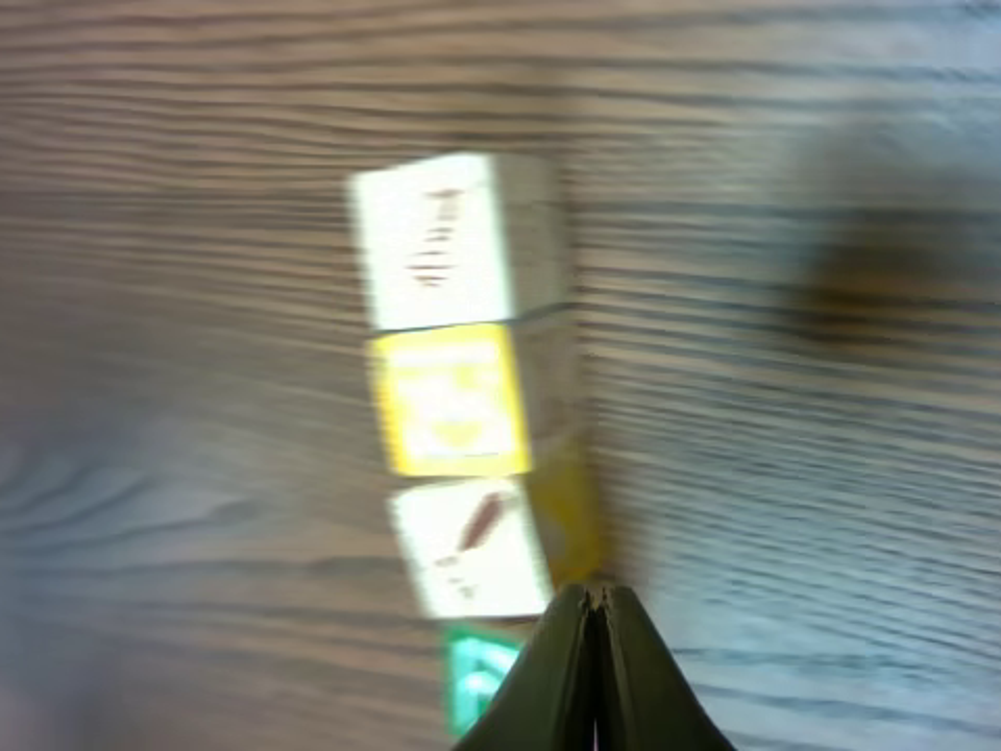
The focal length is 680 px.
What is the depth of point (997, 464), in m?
0.124
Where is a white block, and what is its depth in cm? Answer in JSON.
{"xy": [457, 215], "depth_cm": 12.2}
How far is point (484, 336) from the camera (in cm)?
12.5
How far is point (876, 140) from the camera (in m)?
0.120
